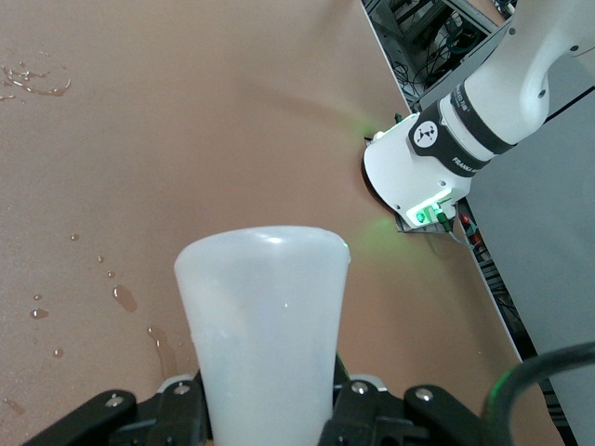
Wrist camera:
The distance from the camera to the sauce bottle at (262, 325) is 118 mm.
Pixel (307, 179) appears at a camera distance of 503 mm.
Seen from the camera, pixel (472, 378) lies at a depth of 520 mm.
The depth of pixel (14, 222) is 280 mm.
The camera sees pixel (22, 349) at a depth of 249 mm.
